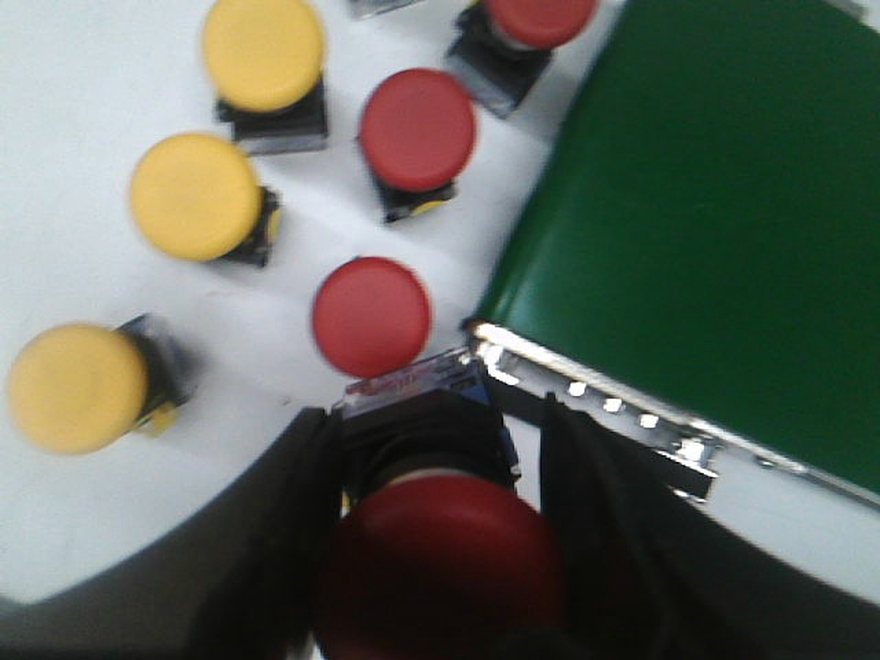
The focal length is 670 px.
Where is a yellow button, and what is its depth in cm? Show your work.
Pixel: (261, 44)
Edge pixels: (204, 56), (323, 56)
Apparent size = 323 − 204 = 119 px
Actual size ≈ 3.6 cm
Distance = focal length × actual size ÷ apparent size = 670 × 3.6 ÷ 119 = 20.3 cm
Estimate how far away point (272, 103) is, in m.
0.211
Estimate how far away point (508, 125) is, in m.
0.294
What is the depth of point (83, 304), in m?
0.271
